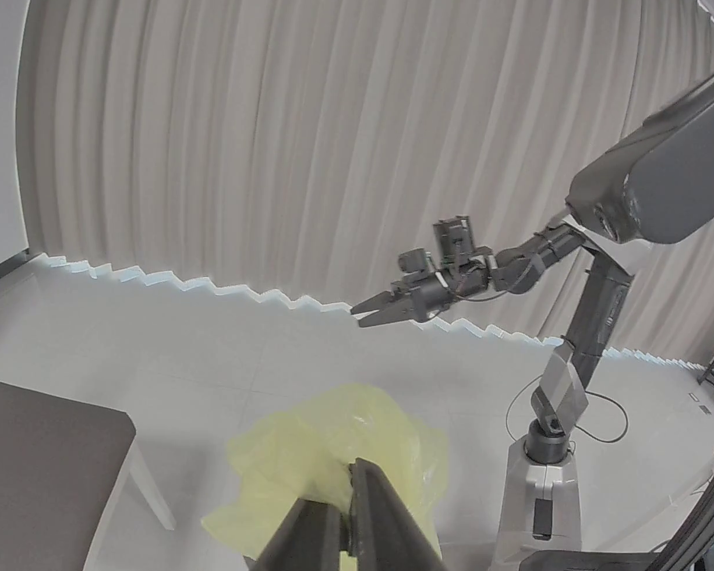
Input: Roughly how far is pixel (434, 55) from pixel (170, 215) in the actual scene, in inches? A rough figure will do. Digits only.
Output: 59
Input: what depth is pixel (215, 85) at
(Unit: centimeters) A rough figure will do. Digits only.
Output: 119
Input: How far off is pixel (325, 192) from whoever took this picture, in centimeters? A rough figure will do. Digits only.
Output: 141
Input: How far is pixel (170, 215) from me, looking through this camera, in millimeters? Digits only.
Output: 1411
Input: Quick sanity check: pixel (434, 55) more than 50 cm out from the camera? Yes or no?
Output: yes
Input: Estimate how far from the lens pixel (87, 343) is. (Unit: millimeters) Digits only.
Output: 970
